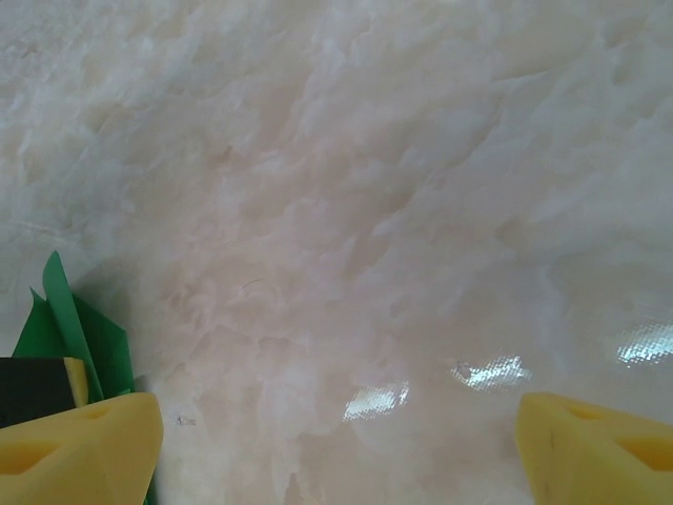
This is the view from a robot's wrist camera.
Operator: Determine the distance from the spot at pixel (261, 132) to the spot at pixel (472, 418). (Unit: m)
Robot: approximately 0.188 m
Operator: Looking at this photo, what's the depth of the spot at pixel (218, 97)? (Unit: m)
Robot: approximately 0.268 m
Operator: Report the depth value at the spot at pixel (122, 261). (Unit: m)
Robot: approximately 0.275 m
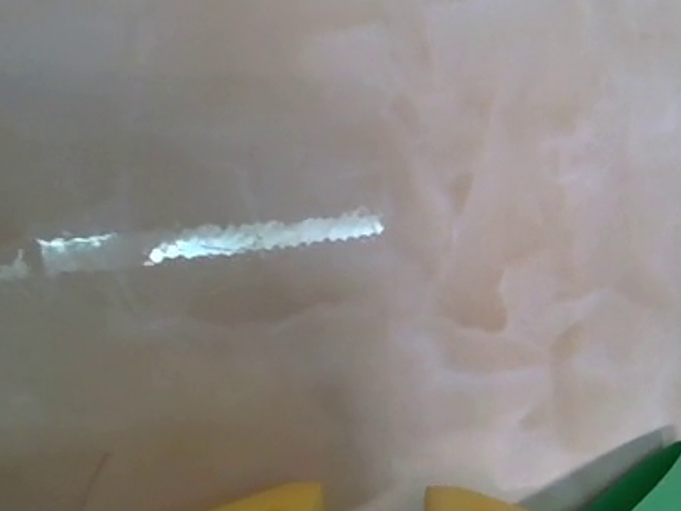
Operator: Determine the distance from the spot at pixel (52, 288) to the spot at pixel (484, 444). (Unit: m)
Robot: approximately 0.067 m
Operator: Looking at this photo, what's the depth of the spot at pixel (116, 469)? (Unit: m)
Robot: approximately 0.080 m
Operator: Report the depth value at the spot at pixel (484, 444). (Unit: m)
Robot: approximately 0.110 m
